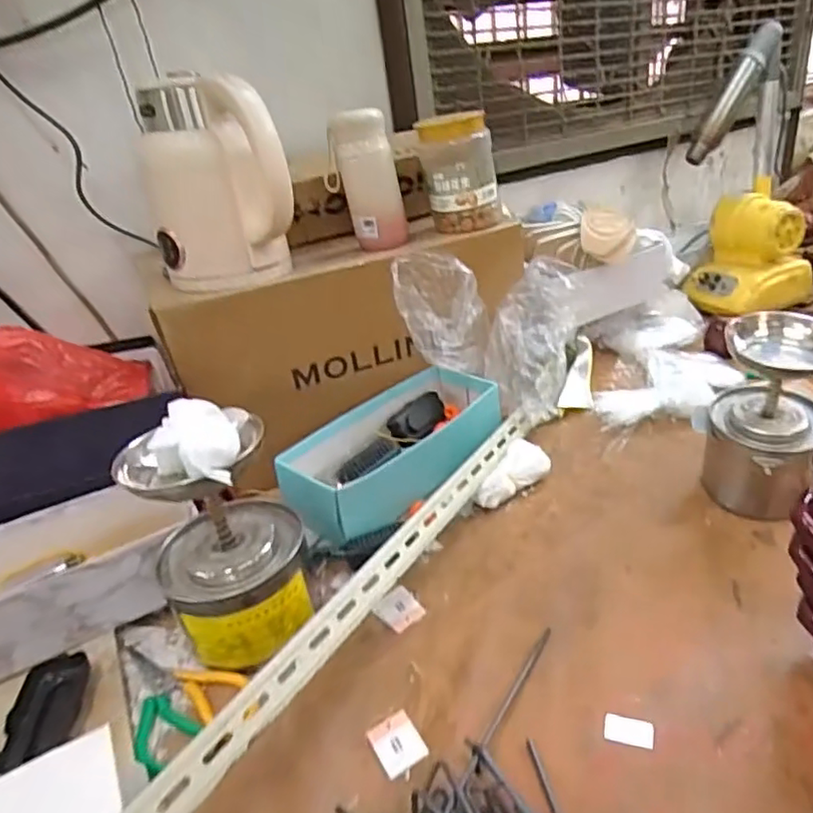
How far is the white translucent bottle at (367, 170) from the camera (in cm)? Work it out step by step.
Endpoints: (350, 110), (380, 251)
True size ≈ 19.2 cm
Size in the image = √((380 - 350)² + (251 - 110)²) = 144 px
Focal length ≈ 630 px
Distance = focal length × true size / size in the image = 630 × 19.2 / 144 = 84.0 cm
